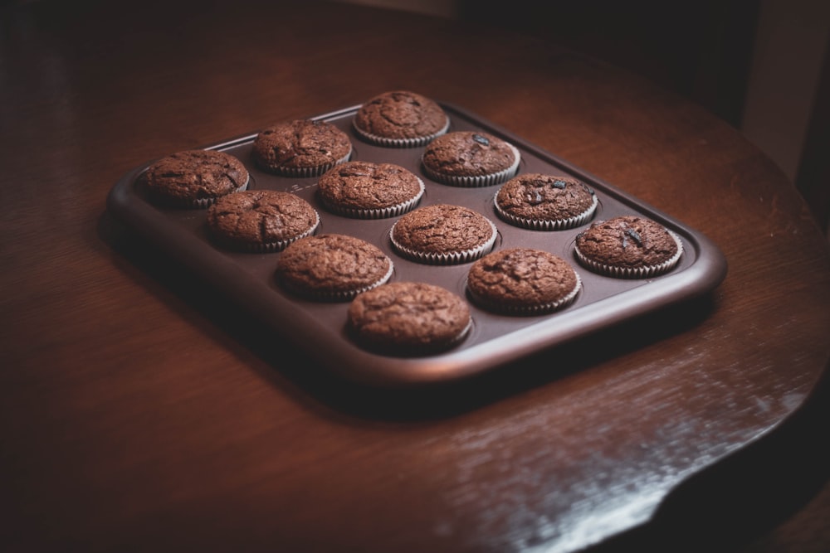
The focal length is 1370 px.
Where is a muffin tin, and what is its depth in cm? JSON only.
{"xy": [485, 331], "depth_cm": 83.4}
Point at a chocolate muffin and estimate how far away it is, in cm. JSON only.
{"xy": [409, 318], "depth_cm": 81.3}
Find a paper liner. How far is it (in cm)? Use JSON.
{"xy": [528, 308], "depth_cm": 85.1}
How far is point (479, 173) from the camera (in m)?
1.01
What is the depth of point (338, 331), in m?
0.83
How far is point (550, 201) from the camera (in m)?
0.95
